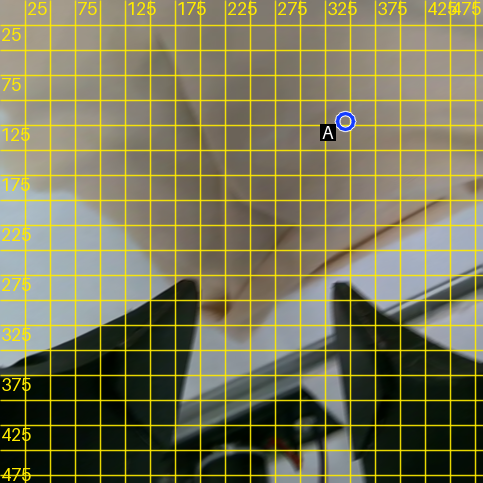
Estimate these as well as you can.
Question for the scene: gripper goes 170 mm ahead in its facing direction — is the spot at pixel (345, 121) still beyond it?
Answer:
no
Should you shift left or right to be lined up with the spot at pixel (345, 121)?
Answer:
right
